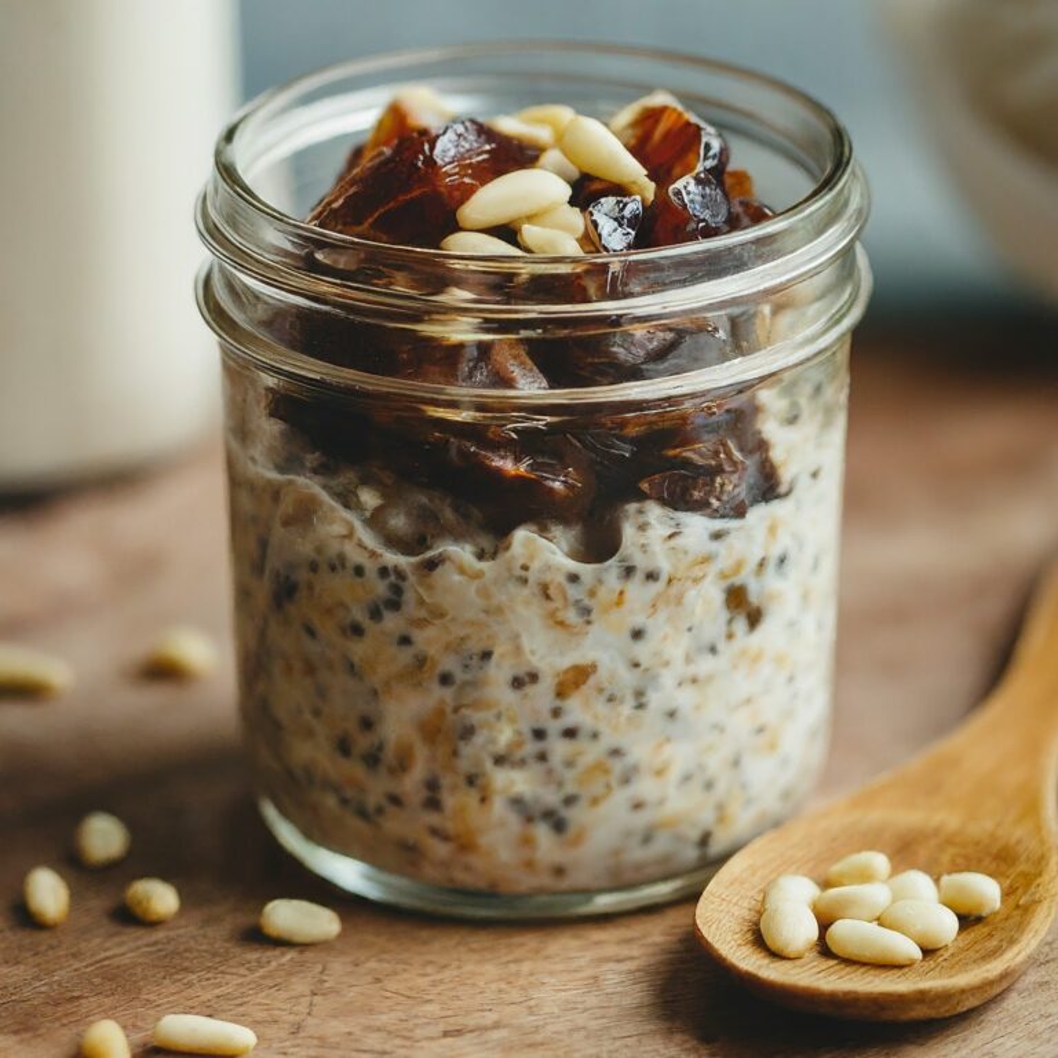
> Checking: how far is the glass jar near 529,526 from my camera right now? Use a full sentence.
The z-distance from the camera to the glass jar near 529,526 is 32 centimetres.
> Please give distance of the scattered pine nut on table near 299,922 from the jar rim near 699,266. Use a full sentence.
The direct distance between the scattered pine nut on table near 299,922 and the jar rim near 699,266 works out to 10 centimetres.
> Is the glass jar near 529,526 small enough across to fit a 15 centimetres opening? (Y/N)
Y
